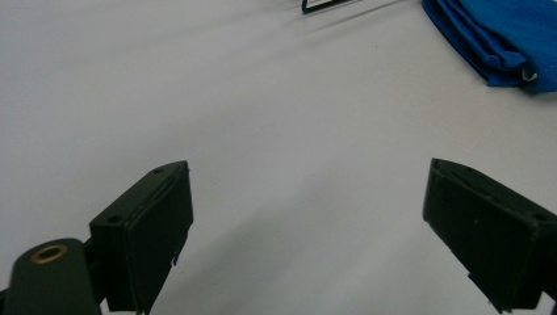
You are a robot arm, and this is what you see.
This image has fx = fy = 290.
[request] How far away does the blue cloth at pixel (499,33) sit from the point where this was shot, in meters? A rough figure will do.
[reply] 0.25 m
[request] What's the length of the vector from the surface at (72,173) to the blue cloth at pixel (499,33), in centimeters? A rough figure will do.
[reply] 34 cm
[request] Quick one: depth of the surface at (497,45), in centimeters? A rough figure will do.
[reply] 24 cm
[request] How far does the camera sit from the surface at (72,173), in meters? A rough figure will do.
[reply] 0.15 m
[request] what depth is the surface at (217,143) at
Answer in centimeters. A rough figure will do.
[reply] 17 cm
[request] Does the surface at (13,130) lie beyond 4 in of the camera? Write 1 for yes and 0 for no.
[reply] 1
